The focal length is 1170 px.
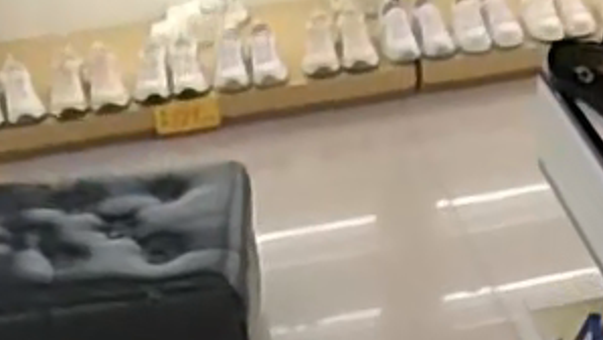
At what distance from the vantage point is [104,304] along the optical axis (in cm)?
205.4

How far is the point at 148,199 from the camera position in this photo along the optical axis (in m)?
2.238

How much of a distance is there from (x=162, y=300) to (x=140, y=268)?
0.069 meters

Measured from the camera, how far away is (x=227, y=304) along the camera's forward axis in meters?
2.109

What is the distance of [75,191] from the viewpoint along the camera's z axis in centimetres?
230.5

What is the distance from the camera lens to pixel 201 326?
6.915ft

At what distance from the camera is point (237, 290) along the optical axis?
82.60 inches

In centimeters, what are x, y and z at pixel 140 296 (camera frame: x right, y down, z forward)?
(-27.3, 21.6, 205.3)

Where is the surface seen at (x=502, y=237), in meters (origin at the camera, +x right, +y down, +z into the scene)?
(0.452, 0.153, 2.593)

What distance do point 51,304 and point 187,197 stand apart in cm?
33.0

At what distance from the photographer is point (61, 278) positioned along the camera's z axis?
2066mm

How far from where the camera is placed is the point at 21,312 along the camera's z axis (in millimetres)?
2048

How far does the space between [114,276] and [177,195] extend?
0.824 feet

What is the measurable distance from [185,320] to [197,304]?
0.035m

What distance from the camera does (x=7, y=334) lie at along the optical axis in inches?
81.03

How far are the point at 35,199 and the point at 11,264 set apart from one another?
10.66 inches

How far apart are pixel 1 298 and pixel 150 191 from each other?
0.344 meters

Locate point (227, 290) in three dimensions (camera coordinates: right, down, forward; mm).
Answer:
(-128, 212, 2097)
